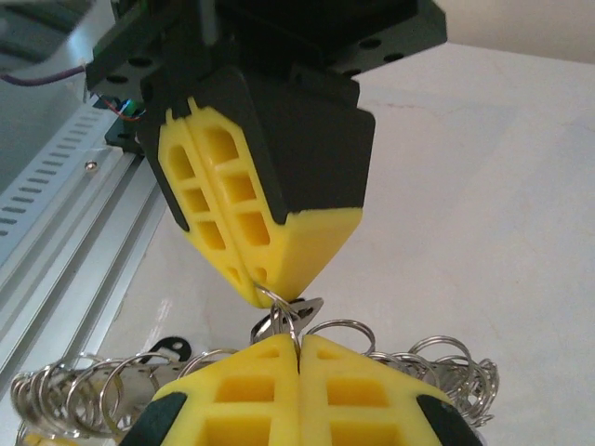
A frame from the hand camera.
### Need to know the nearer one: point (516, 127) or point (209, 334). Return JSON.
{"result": "point (209, 334)"}

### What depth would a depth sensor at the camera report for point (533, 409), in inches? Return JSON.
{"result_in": 8.6}

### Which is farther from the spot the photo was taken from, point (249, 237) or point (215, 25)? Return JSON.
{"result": "point (249, 237)"}

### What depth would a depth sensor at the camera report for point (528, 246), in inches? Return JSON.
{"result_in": 11.9}

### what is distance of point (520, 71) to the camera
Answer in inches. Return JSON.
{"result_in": 20.0}

